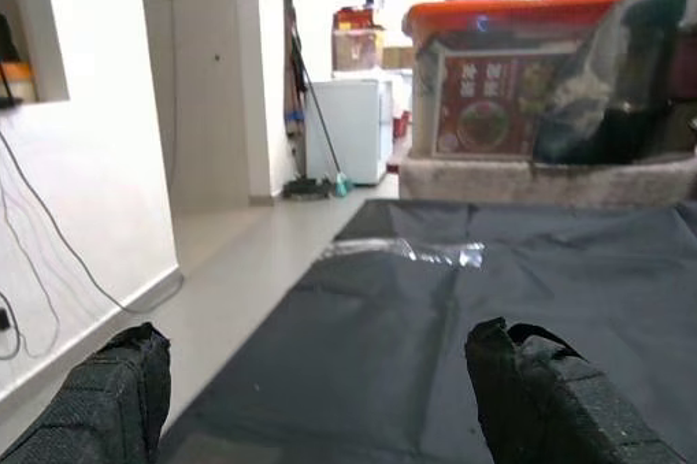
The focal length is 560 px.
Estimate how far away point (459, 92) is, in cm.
105.3
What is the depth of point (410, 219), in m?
0.71
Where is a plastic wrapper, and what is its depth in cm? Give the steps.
Location: (438, 253)
Endpoints: (329, 247), (482, 255)
Size in pixels = sqrt((482 - 329)**2 + (255 - 247)**2) = 153 px
Real size ~ 16.1 cm
Depth = focal length * real size / size in pixels = 560 * 16.1 / 153 = 58.9 cm
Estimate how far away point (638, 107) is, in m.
0.99
